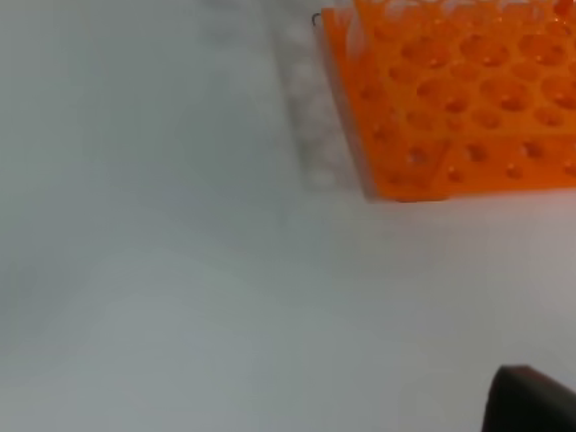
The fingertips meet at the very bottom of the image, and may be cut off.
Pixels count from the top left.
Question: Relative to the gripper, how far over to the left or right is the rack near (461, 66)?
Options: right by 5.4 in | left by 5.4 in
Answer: right by 5.4 in

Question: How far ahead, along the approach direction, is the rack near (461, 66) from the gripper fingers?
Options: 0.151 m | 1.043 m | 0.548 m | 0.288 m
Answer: 0.288 m

